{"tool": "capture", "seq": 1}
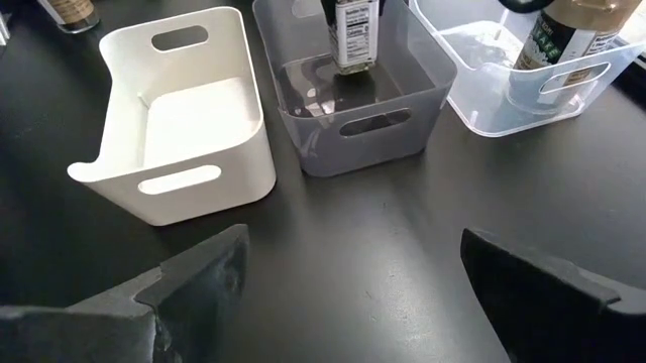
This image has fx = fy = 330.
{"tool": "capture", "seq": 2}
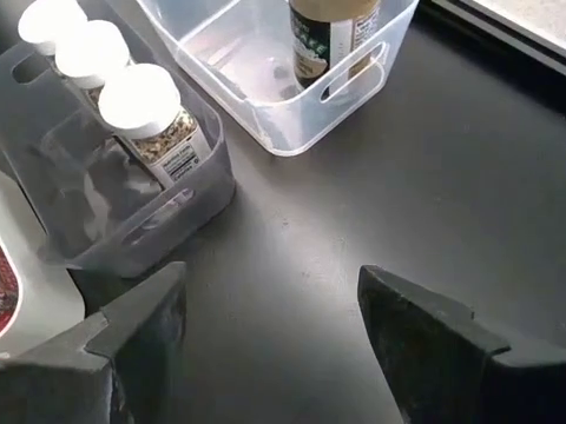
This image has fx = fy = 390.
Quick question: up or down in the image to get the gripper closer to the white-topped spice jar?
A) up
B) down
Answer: A)
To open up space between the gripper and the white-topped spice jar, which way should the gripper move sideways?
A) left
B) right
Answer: B)
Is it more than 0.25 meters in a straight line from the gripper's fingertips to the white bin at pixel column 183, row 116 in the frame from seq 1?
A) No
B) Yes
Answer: B)
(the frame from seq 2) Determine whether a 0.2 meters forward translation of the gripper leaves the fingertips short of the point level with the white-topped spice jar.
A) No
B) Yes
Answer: A)
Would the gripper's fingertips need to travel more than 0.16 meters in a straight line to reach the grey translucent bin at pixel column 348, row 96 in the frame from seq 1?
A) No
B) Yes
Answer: B)
